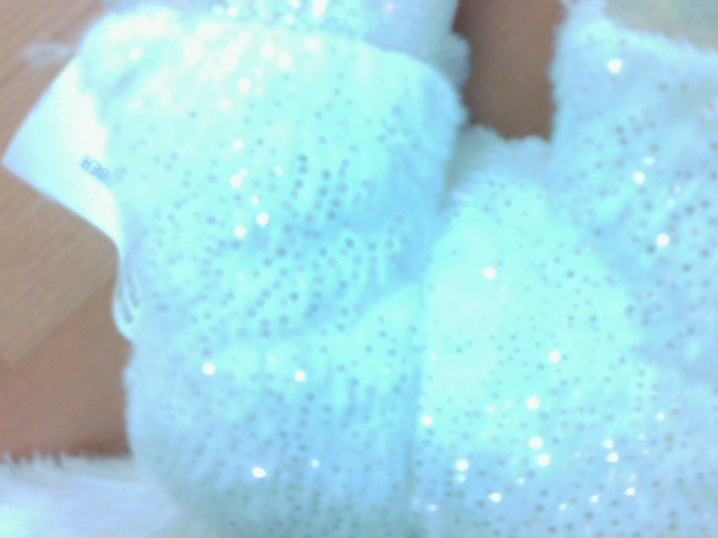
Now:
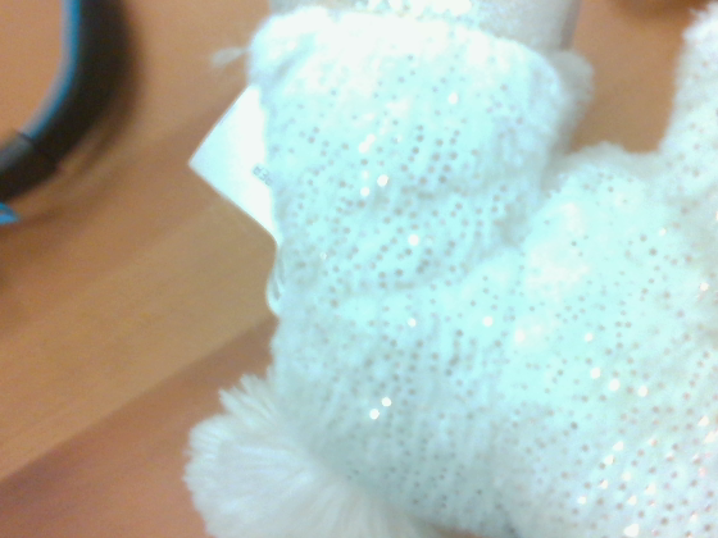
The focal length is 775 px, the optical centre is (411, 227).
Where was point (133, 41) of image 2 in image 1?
out of view
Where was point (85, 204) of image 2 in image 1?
out of view
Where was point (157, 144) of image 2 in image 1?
out of view
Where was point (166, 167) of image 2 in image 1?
out of view
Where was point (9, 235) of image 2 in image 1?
out of view
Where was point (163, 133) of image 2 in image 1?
out of view
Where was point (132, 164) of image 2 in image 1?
out of view
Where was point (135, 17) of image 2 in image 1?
out of view
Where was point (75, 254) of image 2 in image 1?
out of view
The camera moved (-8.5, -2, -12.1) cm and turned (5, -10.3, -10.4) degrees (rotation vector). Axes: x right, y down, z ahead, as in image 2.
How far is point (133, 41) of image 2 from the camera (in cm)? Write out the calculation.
Same point in image 1: out of view, so can't triangulate
Depth by eye ≈ 30.2 cm
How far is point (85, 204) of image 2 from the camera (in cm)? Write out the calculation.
Same point in image 1: out of view, so can't triangulate
Depth by eye ≈ 29.1 cm
